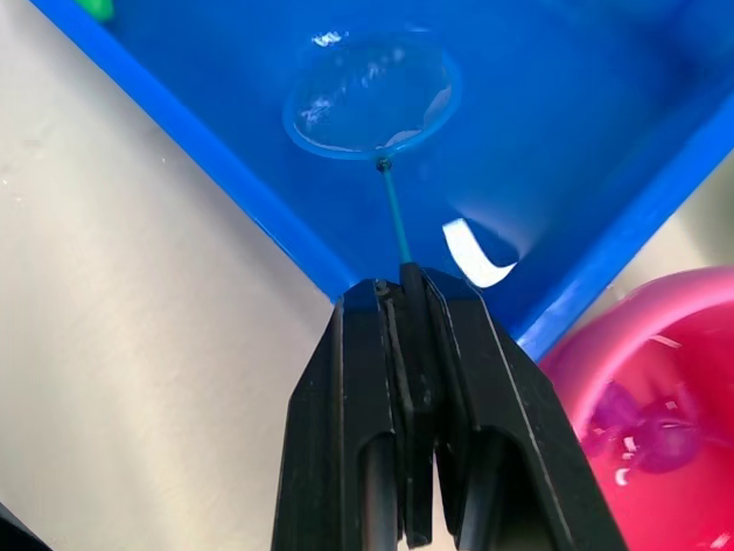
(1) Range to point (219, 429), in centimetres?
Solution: 19.0
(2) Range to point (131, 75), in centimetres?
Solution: 16.1
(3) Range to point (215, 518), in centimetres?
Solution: 18.4
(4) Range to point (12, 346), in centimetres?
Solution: 20.5
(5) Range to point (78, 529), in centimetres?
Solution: 19.2
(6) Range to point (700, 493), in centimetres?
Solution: 16.8
